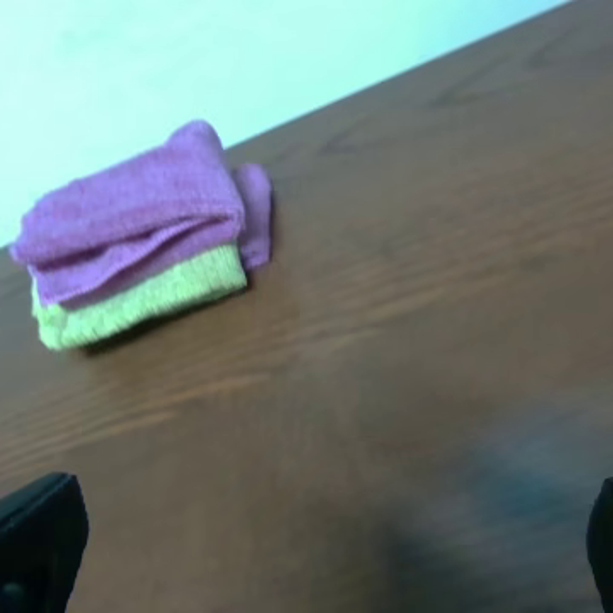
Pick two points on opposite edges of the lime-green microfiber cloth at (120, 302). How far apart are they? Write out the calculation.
Real span ≈ 14.2 cm
Opposite edges: (36, 320), (244, 276)
Span in the image = √((244 - 36)² + (320 - 276)²) = 213 px
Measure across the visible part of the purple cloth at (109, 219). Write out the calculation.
Real span ≈ 19.1 cm
Opposite edges: (16, 240), (269, 184)
Span in the image = √((269 - 16)² + (240 - 184)²) = 259 px
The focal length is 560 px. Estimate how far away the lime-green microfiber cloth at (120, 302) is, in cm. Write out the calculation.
Distance from the camera = focal length × real span / span in the image = 560 × 14.2 / 213 = 37.3 cm
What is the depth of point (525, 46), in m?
0.53
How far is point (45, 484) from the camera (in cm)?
8.6
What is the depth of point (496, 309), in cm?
30.8
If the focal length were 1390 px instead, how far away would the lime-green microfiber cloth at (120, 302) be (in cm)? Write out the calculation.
Distance from the camera = focal length × real span / span in the image = 1390 × 14.2 / 213 = 92.7 cm
